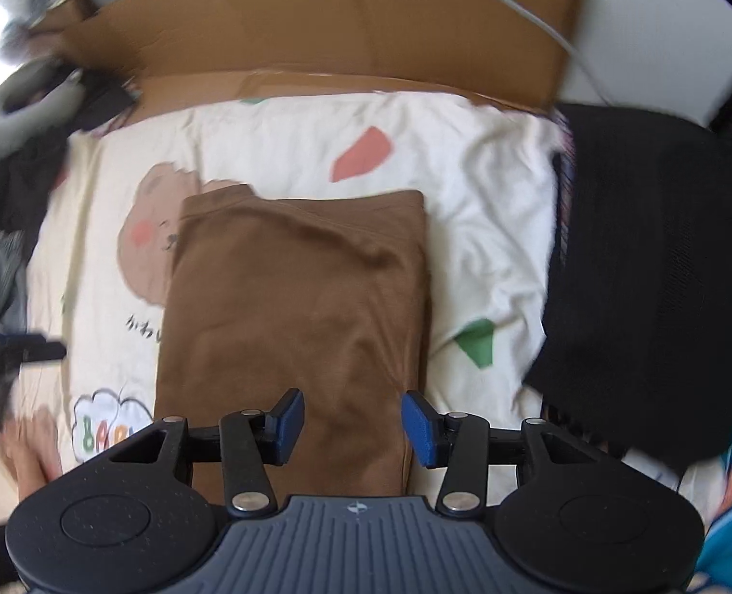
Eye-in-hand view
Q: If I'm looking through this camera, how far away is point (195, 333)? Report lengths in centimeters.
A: Looks like 33.3 cm.
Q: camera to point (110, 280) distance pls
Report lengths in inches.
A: It's about 15.8 in away.
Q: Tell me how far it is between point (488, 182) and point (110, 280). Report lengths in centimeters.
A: It's about 48.5 cm.
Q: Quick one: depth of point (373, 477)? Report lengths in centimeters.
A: The camera is 27.5 cm from point (373, 477).
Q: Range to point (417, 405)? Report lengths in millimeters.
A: Roughly 112 mm from the viewpoint.
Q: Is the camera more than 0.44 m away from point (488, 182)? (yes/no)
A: no
